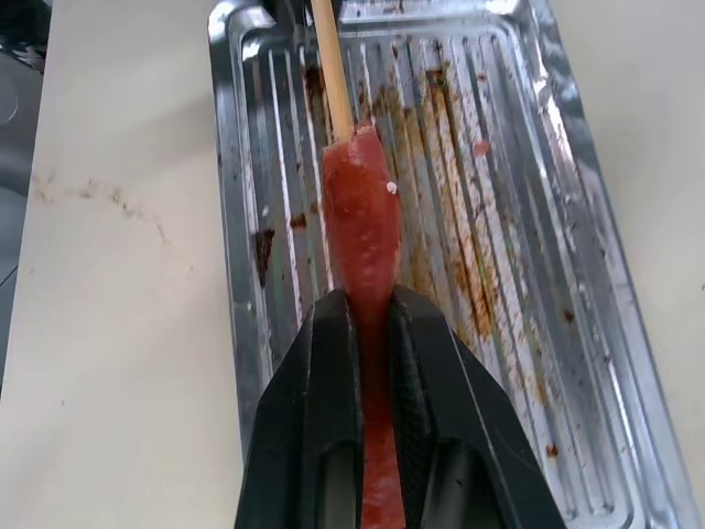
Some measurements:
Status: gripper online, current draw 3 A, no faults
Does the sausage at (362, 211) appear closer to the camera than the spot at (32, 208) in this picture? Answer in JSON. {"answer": true}
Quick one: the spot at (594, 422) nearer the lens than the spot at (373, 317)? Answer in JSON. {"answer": false}
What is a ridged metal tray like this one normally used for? It is normally used for holding, cooking or serving food.
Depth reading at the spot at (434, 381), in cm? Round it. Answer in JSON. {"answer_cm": 6}
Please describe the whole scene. Black gripper jaws hold a long reddish piece of food on a wooden stick. Beneath it is a shiny ridged metal tray with brown and reddish stains, resting on a pale surface that also has some smudges.
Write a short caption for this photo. A black gripper holds a reddish sausage on a wooden stick above a stained metal tray.
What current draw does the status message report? 3 A
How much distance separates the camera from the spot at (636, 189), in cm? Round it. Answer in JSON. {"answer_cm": 18}
